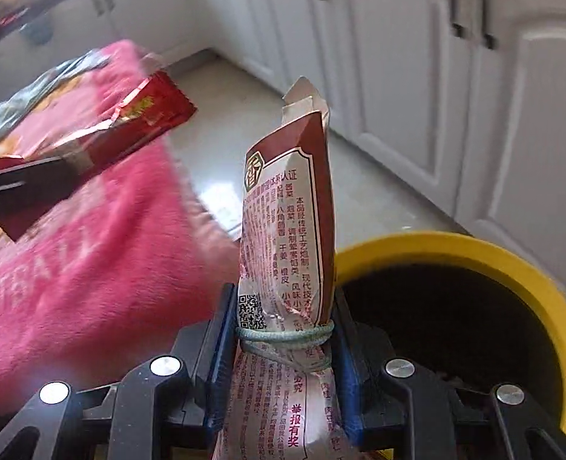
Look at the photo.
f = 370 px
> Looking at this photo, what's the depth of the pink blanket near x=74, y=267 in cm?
29.5 cm
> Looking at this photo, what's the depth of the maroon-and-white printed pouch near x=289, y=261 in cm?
9.5 cm
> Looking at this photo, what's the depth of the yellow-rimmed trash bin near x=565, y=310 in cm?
22.2 cm
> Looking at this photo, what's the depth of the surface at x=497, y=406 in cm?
6.4 cm
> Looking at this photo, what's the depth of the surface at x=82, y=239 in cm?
32.1 cm
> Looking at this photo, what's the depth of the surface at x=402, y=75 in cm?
68.0 cm
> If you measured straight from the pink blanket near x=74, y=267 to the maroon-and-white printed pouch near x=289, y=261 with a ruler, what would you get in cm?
27.5 cm
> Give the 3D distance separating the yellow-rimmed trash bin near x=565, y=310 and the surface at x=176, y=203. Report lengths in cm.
34.4 cm
